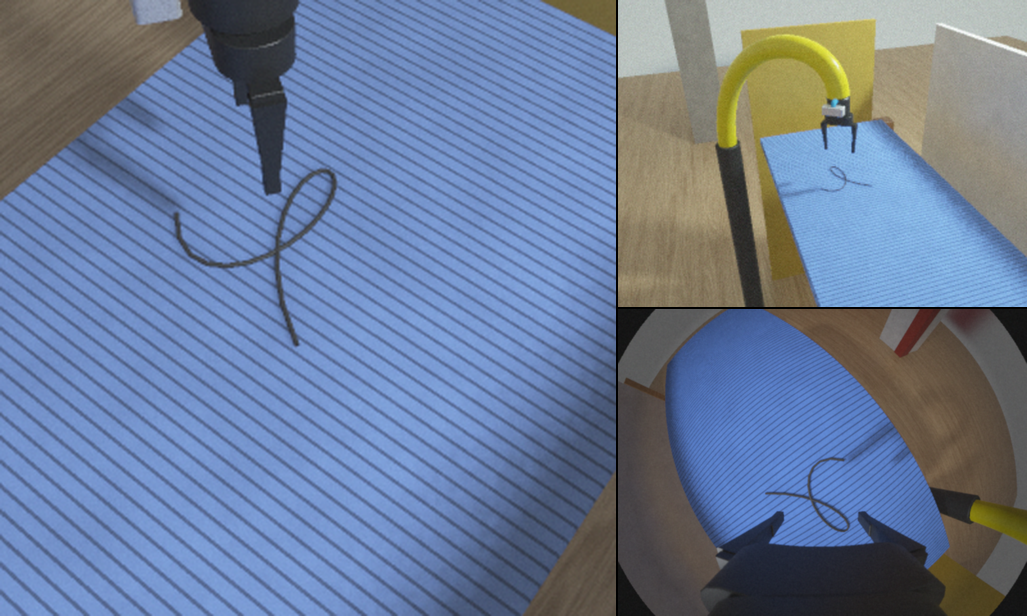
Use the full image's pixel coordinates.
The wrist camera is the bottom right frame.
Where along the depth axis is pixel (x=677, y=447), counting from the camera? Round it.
approximately 25 centimeters
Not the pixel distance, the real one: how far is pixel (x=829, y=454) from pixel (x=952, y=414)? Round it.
approximately 195 centimeters
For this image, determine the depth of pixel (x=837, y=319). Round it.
approximately 120 centimeters
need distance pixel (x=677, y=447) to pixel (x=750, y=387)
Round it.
approximately 28 centimeters
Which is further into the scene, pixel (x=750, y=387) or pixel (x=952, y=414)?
pixel (x=952, y=414)
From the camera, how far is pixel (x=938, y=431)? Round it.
approximately 116 centimeters
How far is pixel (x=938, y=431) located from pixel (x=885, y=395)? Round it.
approximately 73 centimeters
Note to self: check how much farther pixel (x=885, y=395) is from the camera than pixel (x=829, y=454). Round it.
approximately 92 centimeters
